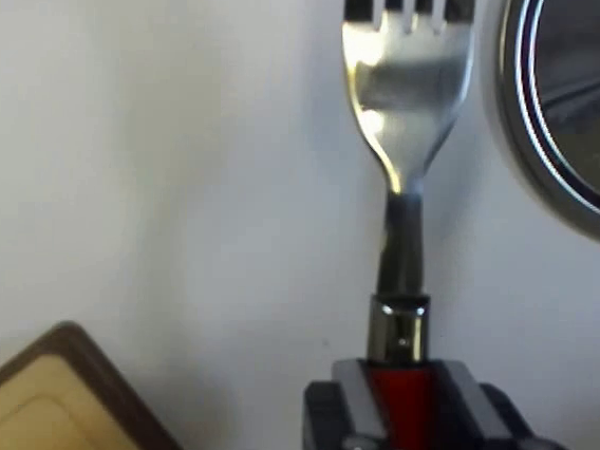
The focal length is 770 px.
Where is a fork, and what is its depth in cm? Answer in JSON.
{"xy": [407, 57], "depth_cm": 15.9}
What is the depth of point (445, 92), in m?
0.16
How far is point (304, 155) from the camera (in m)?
0.20
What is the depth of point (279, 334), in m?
0.21
